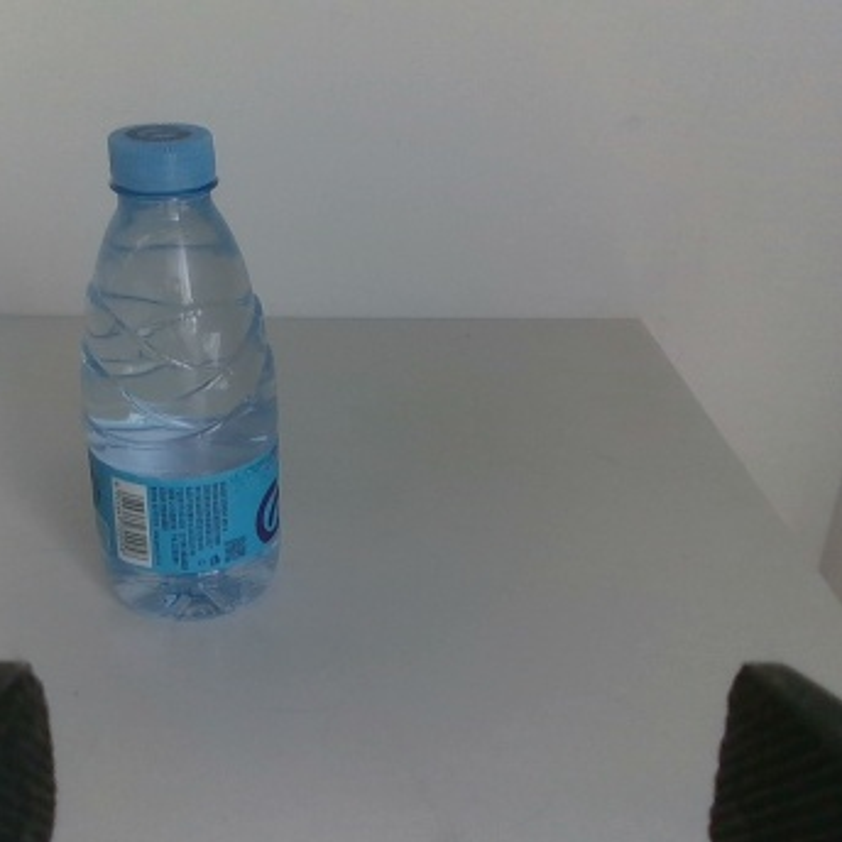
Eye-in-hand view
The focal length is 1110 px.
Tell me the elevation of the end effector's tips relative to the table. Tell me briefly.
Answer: The fingertips are 175 mm off the table.
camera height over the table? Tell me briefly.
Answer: The camera is 260 mm above the table.
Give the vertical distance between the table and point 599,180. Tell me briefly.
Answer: Relative to the table, the height of point 599,180 is 86 mm.
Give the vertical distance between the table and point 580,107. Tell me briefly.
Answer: Relative to the table, the height of point 580,107 is 127 mm.
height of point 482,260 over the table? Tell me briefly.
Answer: Point 482,260 is 37 mm above the table.
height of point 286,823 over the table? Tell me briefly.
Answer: Measured up from the table, point 286,823 is at 0 mm.
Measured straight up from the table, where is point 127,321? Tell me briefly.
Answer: Relative to the table, the height of point 127,321 is 120 mm.
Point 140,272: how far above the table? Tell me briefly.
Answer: Measured up from the table, point 140,272 is at 135 mm.
